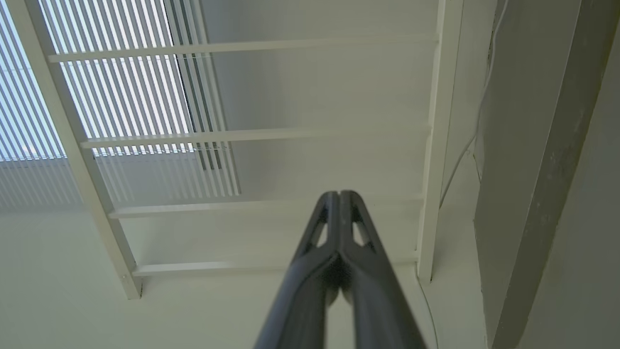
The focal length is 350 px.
Question: Compared to the spot at x=587, y=136, how much farther from the lens is the spot at x=359, y=113?
Answer: Estimated 41.2 centimeters.

Question: From this vantage point, how far off is the spot at x=461, y=247?
Answer: The depth is 100.3 centimeters.

Question: What is the depth value of the spot at x=482, y=113?
Answer: It's 90.4 centimeters away.

Question: Tell me the distance from the viewpoint to the spot at x=316, y=178.
Answer: Its depth is about 110.3 centimeters.

